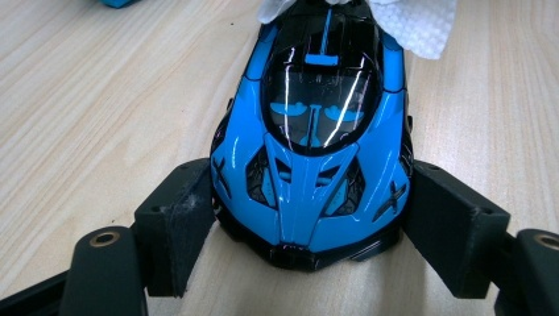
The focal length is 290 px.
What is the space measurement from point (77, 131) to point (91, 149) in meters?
0.016

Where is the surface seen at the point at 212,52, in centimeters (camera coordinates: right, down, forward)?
(-3.7, -5.9, 15.8)

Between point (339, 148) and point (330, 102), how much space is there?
0.015 meters

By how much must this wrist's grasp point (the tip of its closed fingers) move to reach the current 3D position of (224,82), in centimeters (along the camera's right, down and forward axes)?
(-3.8, -4.6, 3.2)

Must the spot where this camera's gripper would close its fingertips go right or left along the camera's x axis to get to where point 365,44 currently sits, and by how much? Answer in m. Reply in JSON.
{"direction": "right", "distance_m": 0.019}

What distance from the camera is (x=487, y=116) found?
0.124 m

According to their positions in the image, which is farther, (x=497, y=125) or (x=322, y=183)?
(x=497, y=125)

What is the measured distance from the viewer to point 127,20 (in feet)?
0.589

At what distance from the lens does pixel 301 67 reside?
93 millimetres

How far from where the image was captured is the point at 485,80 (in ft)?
0.438

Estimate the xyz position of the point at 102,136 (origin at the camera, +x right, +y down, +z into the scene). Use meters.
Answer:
(-0.084, -0.010, 0.135)

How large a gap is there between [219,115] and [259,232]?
0.236ft

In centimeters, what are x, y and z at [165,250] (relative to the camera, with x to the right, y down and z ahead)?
(-2.6, 2.1, 6.4)

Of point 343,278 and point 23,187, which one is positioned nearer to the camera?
point 343,278

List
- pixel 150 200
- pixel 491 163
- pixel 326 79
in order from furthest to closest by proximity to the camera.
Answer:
1. pixel 491 163
2. pixel 326 79
3. pixel 150 200

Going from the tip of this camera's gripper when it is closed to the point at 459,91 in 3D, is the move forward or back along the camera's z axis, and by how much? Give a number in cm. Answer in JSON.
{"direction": "forward", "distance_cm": 1.8}

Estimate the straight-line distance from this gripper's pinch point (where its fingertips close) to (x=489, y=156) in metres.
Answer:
0.076

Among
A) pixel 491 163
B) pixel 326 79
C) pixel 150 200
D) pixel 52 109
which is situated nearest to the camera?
pixel 150 200

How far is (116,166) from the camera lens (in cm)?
12.6

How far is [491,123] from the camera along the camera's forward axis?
4.81 inches

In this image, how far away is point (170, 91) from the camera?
0.146 meters

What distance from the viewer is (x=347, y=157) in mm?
83

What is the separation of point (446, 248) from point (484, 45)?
127 mm

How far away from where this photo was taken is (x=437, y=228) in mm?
74

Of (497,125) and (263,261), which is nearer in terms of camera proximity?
(263,261)

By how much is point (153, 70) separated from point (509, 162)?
0.172 m

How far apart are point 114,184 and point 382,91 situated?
0.112 meters
